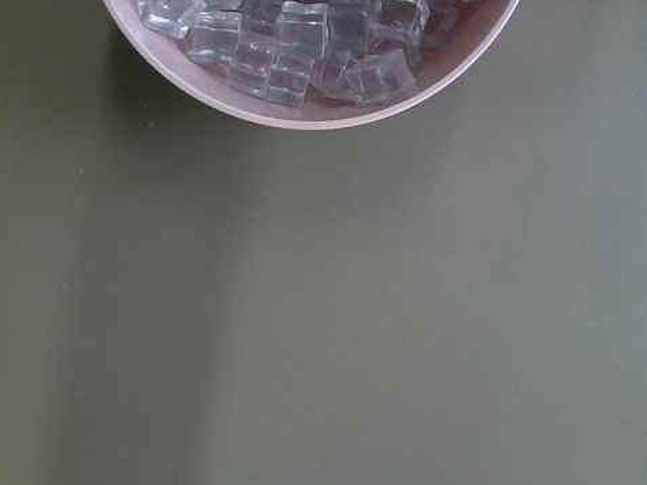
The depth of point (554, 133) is 36.7 centimeters.
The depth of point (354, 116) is 27.3 centimeters.
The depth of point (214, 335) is 37.7 centimeters.
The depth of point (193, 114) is 36.4 centimeters.
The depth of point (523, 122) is 36.6 centimeters.
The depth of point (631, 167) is 37.0 centimeters.
